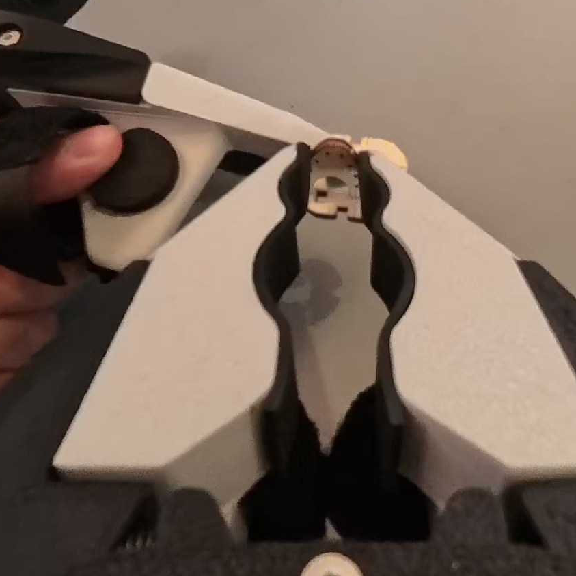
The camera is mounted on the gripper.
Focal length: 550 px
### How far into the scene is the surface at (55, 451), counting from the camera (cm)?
7.2

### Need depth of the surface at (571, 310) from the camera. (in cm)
8.2

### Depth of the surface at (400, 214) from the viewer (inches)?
4.1

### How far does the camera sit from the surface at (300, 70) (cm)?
27.6

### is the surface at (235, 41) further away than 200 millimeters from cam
Yes.

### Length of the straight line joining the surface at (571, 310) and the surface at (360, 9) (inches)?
10.3

